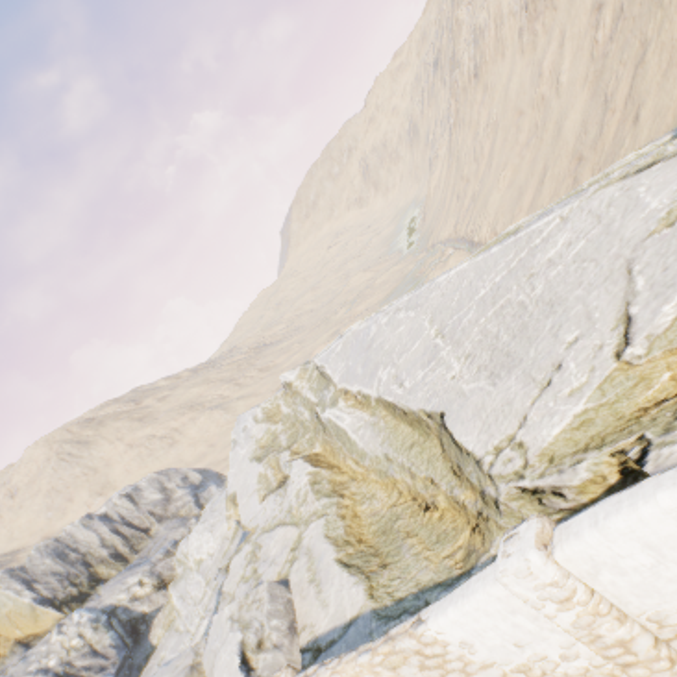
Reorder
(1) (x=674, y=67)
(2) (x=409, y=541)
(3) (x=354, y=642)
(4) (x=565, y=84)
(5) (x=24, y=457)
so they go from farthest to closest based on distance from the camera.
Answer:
(5) (x=24, y=457) → (4) (x=565, y=84) → (1) (x=674, y=67) → (2) (x=409, y=541) → (3) (x=354, y=642)

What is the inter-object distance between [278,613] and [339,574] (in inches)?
78.3

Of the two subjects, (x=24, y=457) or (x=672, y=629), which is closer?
(x=672, y=629)

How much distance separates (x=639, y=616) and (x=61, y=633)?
2583cm

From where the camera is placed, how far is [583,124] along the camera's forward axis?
134 ft

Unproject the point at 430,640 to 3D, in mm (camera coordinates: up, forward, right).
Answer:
(-3988, 7563, 1234)

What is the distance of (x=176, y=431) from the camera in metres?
72.8

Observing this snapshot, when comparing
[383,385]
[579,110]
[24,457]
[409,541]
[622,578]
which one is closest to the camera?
[622,578]

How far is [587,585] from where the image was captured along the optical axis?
590cm

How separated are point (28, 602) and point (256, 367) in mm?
52819

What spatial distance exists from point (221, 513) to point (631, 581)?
19865 millimetres

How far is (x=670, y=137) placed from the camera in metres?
12.2

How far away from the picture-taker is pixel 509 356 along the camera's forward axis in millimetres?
9834

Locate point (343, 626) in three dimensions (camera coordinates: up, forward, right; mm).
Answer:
(-5594, 11430, 157)

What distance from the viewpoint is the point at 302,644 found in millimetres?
12468

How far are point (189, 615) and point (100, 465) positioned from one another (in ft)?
198

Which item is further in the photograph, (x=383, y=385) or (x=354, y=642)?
(x=383, y=385)

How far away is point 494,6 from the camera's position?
2633 inches

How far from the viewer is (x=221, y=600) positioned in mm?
18724

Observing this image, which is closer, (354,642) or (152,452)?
(354,642)

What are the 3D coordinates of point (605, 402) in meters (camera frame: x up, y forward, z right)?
(-0.90, 7.74, 3.74)

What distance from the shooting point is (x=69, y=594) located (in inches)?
1195

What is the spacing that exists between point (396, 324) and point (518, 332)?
4470mm
